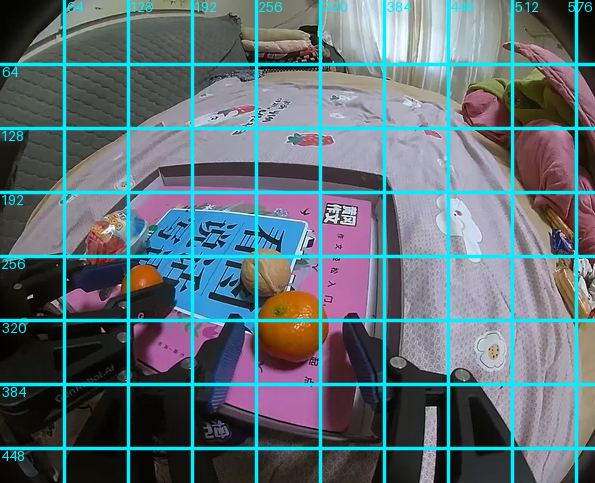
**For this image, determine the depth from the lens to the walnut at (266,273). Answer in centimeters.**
13.8 cm

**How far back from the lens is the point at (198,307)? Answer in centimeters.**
15.1 cm

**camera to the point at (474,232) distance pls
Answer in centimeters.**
19.6 cm

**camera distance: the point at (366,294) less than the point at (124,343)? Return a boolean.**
false

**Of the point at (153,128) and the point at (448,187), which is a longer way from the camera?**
the point at (153,128)

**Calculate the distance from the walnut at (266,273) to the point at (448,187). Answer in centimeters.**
27.2 cm

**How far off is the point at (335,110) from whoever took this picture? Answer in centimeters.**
43.7 cm

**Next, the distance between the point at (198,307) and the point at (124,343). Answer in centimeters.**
7.9 cm

